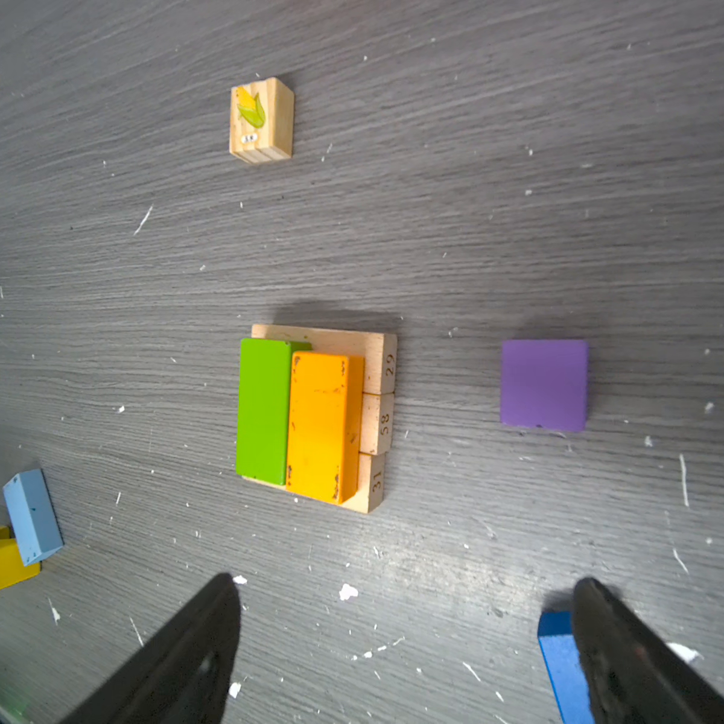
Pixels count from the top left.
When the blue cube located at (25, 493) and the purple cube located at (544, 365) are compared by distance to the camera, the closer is the purple cube.
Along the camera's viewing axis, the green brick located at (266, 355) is 0.181 metres out.
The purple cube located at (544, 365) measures 0.029 metres across.
